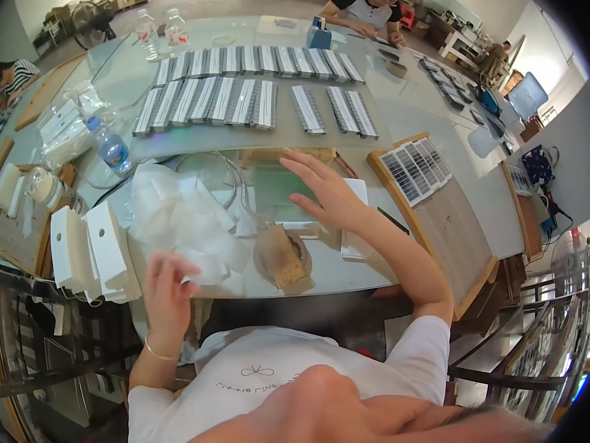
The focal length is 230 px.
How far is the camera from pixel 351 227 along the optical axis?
353mm

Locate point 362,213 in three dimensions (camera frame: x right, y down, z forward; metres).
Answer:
(0.106, -0.012, 0.345)

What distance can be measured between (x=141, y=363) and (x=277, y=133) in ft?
1.63

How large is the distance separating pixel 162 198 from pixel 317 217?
0.901 ft

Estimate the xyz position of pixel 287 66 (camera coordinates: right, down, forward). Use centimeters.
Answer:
(-1.0, -36.1, 44.0)

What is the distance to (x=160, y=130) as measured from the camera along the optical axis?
14.01 inches

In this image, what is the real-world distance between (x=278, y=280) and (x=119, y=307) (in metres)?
0.70

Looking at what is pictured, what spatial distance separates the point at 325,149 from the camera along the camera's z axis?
0.43 metres

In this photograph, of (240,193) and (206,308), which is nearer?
(240,193)

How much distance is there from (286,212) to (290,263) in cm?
11.7

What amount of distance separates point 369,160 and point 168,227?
1.576 ft

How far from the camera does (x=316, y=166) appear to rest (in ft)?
1.15

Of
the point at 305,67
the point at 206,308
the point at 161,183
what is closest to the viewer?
the point at 161,183

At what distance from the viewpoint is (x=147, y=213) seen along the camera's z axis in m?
0.35

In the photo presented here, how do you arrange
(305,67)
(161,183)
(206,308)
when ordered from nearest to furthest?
(161,183) → (305,67) → (206,308)

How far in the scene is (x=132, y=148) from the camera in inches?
13.71

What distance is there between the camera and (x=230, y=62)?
0.43 meters

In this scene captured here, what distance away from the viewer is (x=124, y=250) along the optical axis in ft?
1.21

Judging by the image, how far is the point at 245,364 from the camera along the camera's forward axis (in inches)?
11.81

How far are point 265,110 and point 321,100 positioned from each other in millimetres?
124

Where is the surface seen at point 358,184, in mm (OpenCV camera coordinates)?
(136, -78, 467)
